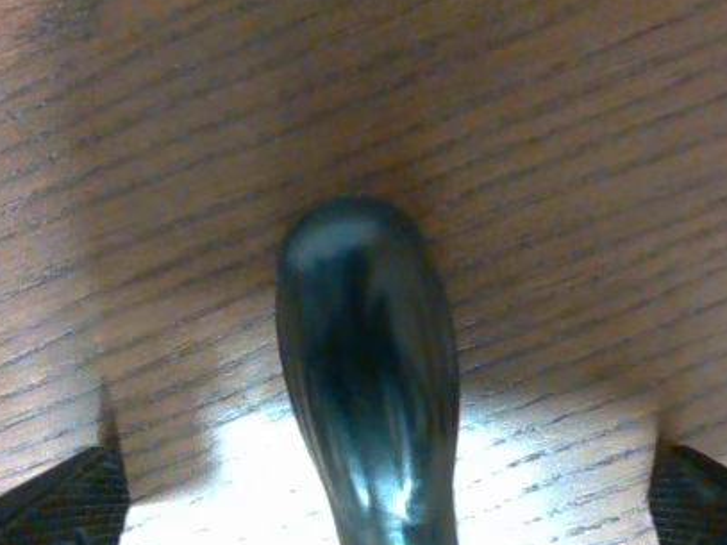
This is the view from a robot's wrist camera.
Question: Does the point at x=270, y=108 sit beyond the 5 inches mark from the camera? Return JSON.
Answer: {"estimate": false}

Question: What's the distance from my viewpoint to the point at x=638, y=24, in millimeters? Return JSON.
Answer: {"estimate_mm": 74}

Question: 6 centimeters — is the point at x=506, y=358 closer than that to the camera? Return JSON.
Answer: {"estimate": false}

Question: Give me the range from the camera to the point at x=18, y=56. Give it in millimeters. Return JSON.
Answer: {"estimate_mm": 79}

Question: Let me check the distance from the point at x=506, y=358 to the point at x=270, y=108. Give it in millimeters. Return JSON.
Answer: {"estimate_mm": 50}

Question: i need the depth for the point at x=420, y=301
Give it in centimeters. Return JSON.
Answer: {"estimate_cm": 7.4}

